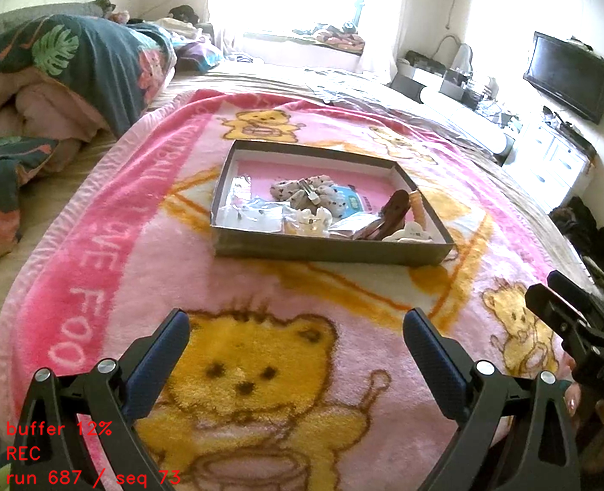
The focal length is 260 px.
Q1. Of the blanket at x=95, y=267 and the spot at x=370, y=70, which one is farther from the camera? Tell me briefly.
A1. Probably the spot at x=370, y=70.

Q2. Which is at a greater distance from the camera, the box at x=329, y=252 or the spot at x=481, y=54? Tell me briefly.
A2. The spot at x=481, y=54, it's more distant.

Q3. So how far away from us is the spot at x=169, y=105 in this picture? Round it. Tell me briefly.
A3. Roughly 53 centimeters from the viewpoint.

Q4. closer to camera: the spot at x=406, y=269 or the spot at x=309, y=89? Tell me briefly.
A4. The spot at x=406, y=269 is closer to the camera.

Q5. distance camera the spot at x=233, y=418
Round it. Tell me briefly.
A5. Around 16 centimeters.

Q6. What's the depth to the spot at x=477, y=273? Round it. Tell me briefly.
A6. It's 33 centimeters away.

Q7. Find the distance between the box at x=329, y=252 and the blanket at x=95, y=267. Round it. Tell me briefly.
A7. It comes to 26 centimeters.

